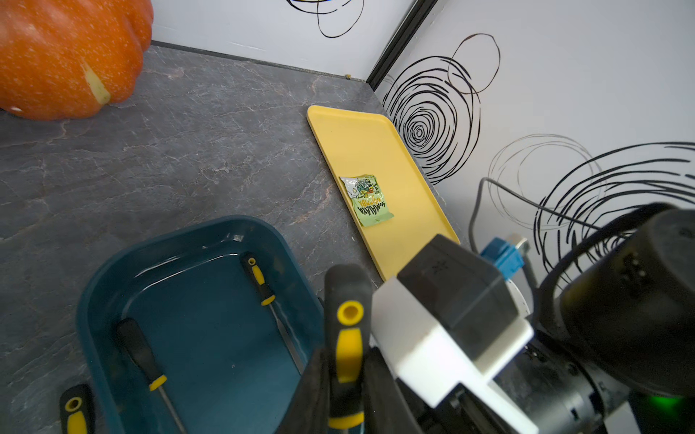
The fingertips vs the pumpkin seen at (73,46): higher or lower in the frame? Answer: lower
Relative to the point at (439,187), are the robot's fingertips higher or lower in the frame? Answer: lower
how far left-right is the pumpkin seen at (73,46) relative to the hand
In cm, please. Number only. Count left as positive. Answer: +23.1
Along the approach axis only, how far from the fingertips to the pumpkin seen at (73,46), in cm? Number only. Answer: 18.5
